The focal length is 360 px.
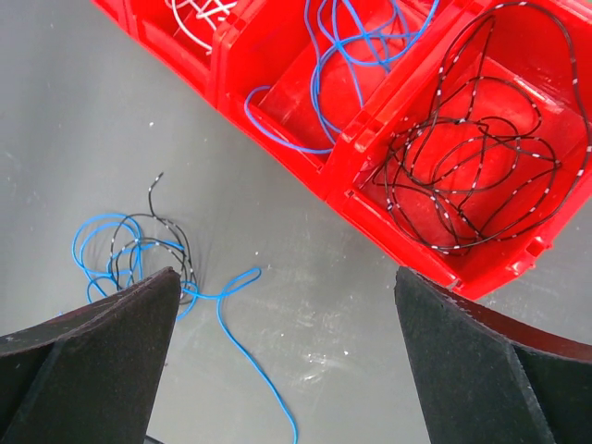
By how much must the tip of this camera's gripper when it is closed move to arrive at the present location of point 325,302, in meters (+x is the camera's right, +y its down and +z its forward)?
(0.028, 0.045, 0.154)

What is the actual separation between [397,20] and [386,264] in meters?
0.20

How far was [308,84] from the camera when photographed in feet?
1.03

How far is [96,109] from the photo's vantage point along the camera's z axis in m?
0.38

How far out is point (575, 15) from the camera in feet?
0.65

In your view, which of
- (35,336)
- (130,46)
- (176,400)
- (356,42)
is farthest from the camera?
(130,46)

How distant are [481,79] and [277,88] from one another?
0.17 m

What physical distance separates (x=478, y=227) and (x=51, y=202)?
1.363ft

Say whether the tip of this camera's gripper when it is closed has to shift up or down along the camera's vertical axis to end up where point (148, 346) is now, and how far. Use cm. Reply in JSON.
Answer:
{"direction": "down", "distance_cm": 1.9}

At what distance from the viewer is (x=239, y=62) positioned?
270 mm

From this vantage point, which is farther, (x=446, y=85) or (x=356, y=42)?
(x=356, y=42)

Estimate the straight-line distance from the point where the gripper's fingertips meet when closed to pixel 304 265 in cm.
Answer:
16.1

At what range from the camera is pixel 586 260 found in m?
0.26

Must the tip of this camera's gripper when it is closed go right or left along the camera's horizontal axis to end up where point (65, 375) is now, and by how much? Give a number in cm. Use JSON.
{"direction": "left", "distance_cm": 4.3}

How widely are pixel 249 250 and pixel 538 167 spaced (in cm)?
23.7

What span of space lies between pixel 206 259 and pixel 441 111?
236 mm

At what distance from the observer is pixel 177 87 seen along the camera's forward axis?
0.35 metres

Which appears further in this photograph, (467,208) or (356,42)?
(356,42)

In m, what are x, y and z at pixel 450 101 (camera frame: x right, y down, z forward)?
(0.122, -0.098, 0.284)

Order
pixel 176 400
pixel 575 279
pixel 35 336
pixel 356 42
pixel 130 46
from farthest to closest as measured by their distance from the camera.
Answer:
pixel 130 46 > pixel 176 400 > pixel 356 42 > pixel 575 279 > pixel 35 336

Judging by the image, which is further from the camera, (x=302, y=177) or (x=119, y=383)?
(x=302, y=177)

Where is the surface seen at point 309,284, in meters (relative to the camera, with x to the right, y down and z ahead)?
(0.011, 0.050, 0.307)

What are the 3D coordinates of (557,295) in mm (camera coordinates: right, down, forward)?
(190, 51, 260)

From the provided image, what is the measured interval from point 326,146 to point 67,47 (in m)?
0.32

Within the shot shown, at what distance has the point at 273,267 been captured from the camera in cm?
31.6

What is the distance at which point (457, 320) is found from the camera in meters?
0.09

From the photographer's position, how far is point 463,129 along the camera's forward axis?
0.28 metres
